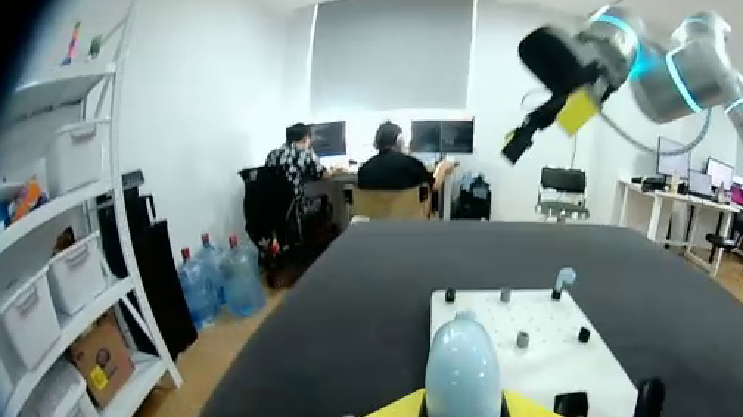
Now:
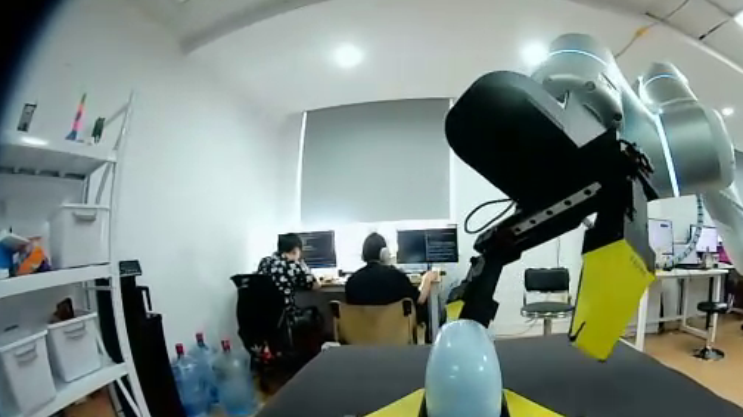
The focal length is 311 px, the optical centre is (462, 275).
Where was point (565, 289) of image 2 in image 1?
[580, 191]
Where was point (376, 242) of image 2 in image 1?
[390, 130]
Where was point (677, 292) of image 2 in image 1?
[686, 219]
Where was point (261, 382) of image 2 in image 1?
[269, 277]
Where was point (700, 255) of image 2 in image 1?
[714, 189]
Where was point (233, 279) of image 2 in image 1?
[241, 173]
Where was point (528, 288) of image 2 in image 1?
[543, 185]
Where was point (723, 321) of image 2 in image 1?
[726, 259]
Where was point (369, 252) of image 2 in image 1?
[383, 139]
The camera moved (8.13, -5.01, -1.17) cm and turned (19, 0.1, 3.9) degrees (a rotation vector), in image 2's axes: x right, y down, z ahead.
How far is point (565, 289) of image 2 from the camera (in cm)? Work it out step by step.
Match in image 1: (580, 191)
Lens distortion: too large to triangulate
Depth ≈ 207.8 cm
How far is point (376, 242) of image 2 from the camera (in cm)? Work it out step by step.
Match in image 1: (390, 130)
Lens distortion: too large to triangulate
Depth ≈ 189.2 cm
